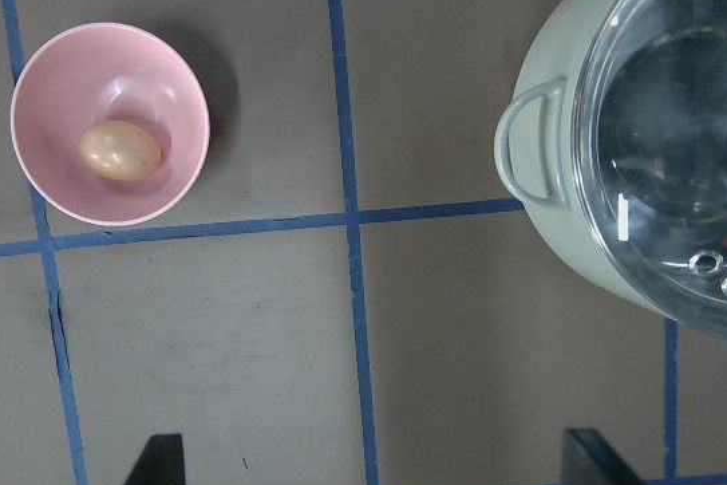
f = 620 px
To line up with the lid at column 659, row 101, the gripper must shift right.
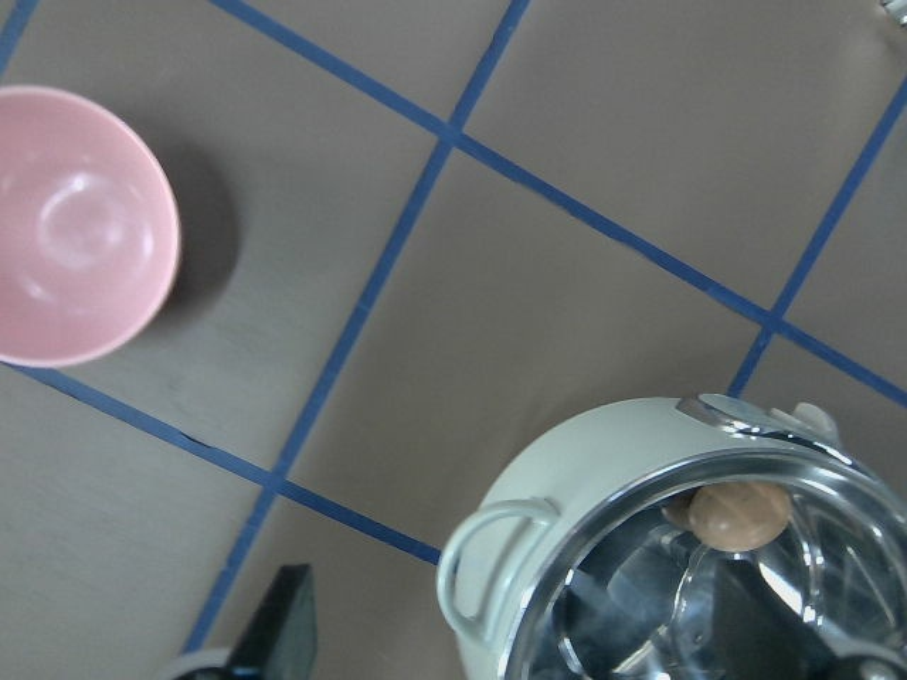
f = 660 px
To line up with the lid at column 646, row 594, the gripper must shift right.
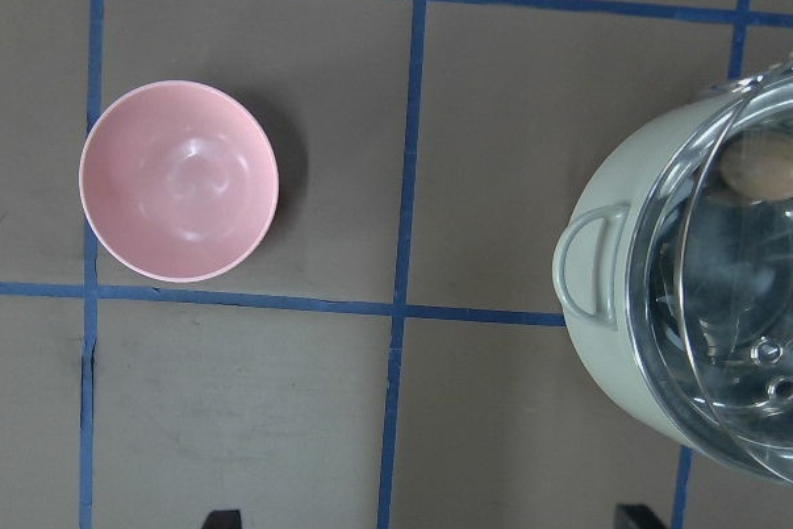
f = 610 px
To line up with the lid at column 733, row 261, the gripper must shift right.
